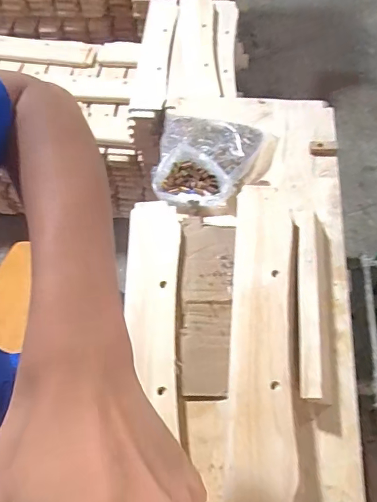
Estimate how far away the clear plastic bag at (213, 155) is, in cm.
79.8
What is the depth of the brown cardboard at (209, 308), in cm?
68.2
